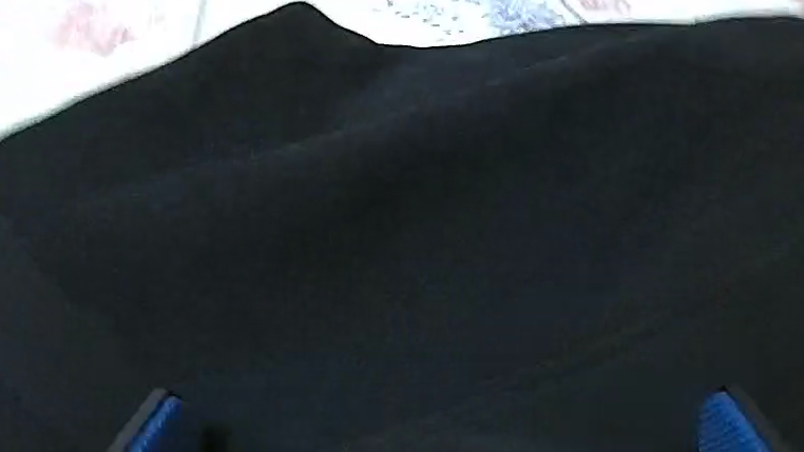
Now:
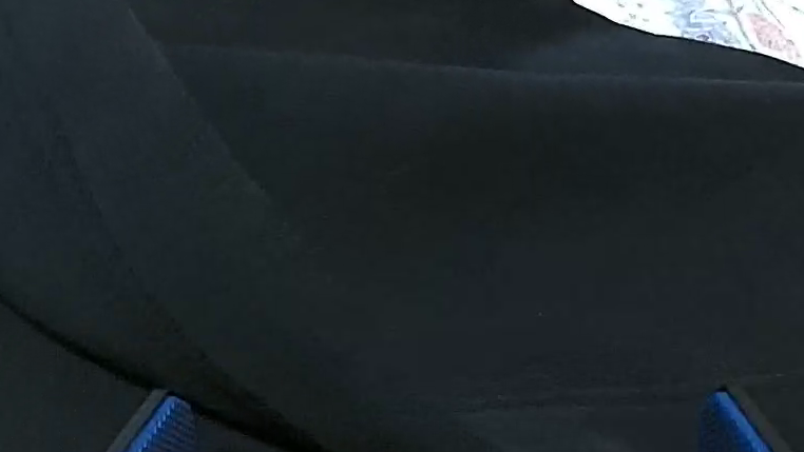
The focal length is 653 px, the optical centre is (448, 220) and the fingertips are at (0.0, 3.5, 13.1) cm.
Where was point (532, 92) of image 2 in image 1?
[356, 144]
